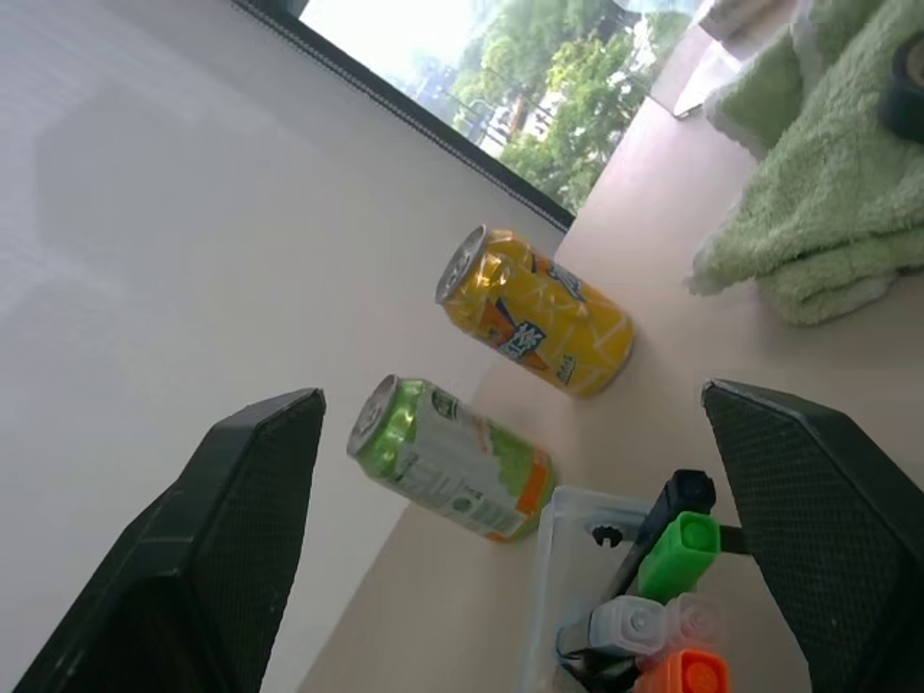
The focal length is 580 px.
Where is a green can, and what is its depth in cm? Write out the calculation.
Position in the image: (419, 441)
Edges: (427, 506), (477, 416)
Size in the image = √((477 - 427)² + (506 - 416)²) = 103 px
Physical size ≈ 5.3 cm
Depth = focal length × physical size / size in the image = 580 × 5.3 / 103 = 29.8 cm
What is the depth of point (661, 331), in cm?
29.3
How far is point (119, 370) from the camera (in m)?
0.52
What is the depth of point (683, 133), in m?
0.43
